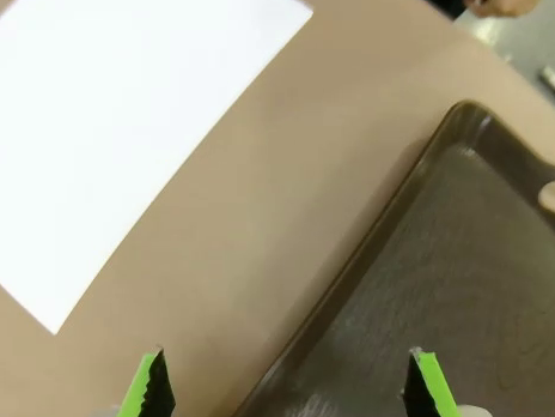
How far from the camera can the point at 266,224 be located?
0.28 m

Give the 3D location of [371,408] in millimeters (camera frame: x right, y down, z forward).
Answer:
(59, 126, 249)

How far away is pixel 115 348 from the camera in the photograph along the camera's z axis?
0.24 m

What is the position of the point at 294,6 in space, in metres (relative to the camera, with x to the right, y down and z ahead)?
(0.013, -0.161, 0.321)

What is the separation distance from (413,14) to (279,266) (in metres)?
0.24

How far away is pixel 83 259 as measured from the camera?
0.835 ft

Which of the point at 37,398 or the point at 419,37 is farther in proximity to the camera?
the point at 419,37

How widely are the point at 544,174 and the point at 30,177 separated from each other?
0.38m

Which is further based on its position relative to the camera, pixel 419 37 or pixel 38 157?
pixel 419 37

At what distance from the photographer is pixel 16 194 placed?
0.845 feet

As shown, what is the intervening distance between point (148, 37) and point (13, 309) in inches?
8.43

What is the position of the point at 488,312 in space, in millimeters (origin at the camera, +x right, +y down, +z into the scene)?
(150, 72, 275)

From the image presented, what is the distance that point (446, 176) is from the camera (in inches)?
11.57

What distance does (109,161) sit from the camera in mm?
272

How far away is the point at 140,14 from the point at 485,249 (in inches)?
12.30

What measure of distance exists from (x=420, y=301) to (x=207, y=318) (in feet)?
0.45

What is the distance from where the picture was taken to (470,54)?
13.21 inches

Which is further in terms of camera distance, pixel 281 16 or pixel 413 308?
pixel 281 16

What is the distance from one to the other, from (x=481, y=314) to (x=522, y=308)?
39 millimetres

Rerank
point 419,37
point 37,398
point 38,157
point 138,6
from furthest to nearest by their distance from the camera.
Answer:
point 419,37 → point 138,6 → point 38,157 → point 37,398

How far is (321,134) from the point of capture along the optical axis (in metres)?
0.29

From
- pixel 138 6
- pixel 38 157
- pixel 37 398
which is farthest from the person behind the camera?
pixel 138 6

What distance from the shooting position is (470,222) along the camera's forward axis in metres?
0.29
